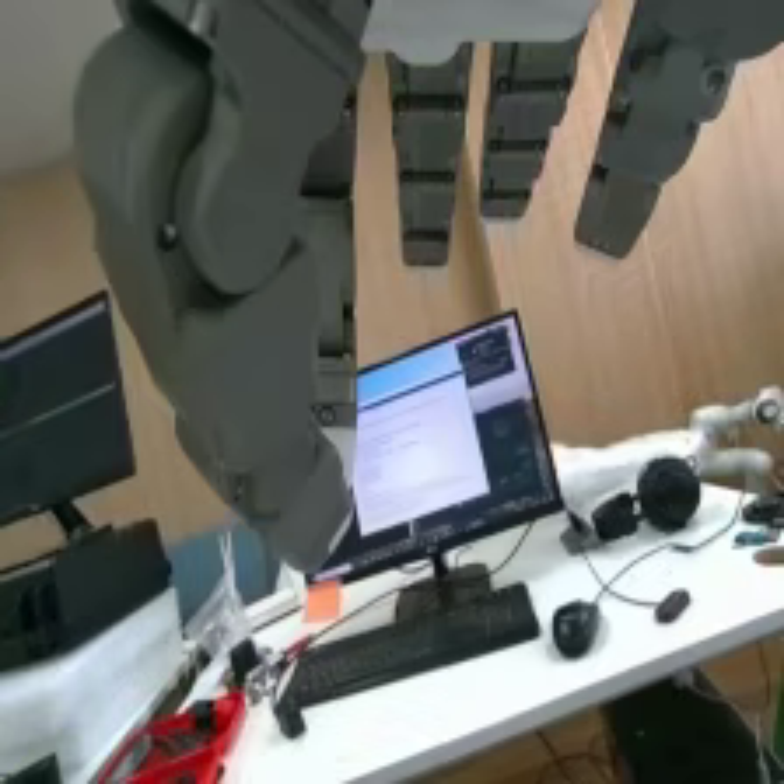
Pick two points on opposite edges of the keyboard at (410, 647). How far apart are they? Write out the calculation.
True size: about 42.6 cm
Opposite edges: (288, 686), (532, 609)
Size in the image = sqrt((532 - 288)^2 + (686 - 609)^2) = 256 px
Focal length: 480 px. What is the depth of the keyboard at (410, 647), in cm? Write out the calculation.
Depth = focal length * true size / size in the image = 480 * 42.6 / 256 = 79.9 cm
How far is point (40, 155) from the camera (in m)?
2.63
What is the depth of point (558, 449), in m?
1.05
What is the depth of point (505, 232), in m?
2.55
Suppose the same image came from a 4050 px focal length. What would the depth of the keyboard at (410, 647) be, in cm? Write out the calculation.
Depth = focal length * true size / size in the image = 4050 * 42.6 / 256 = 673.9 cm
